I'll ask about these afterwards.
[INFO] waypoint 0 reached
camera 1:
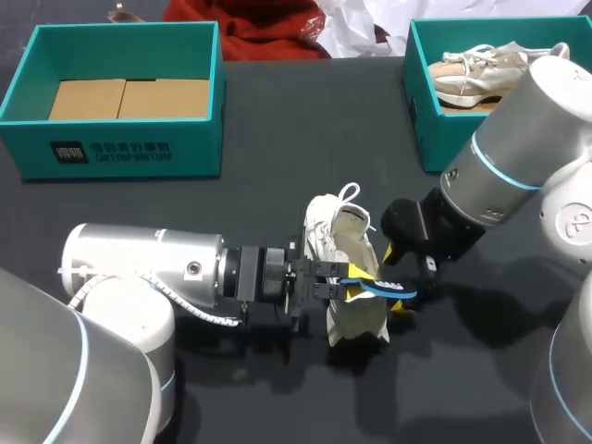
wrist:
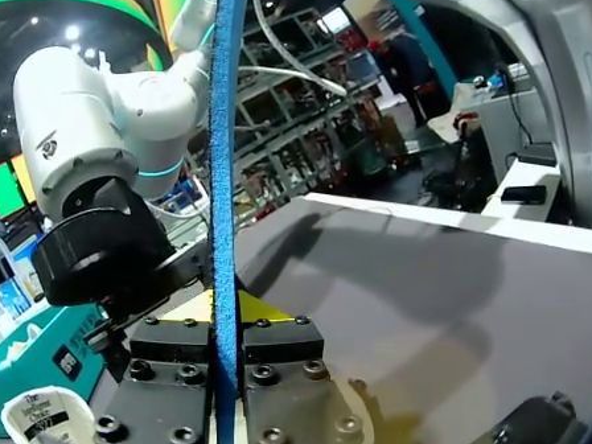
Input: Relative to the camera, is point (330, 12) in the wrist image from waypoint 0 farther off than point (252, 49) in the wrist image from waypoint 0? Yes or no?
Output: yes
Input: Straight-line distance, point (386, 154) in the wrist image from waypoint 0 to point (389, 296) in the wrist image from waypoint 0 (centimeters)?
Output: 253.0 centimetres
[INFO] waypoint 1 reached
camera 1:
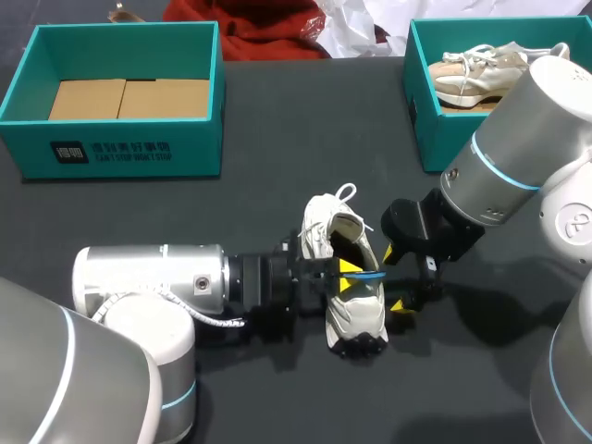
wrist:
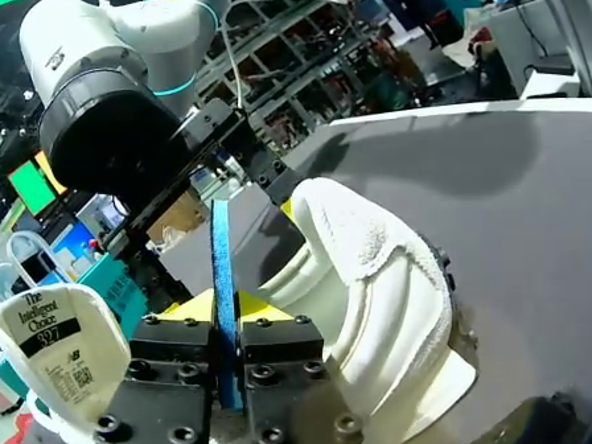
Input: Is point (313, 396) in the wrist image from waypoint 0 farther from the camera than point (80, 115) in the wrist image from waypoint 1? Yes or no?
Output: no
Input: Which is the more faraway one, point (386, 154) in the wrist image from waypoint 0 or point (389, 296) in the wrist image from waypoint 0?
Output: point (386, 154) in the wrist image from waypoint 0
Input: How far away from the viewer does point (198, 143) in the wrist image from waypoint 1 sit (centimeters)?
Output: 14.9 centimetres
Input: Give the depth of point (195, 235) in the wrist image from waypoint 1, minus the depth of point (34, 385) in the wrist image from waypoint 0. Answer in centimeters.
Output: 59.4 centimetres
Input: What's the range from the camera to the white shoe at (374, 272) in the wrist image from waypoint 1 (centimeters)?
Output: 9.6 centimetres
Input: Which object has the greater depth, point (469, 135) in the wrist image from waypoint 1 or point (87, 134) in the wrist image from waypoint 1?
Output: point (469, 135) in the wrist image from waypoint 1
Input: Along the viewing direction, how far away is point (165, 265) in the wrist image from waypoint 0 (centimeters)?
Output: 16.2 centimetres
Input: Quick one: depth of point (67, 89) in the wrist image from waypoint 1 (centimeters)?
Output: 9.0 centimetres
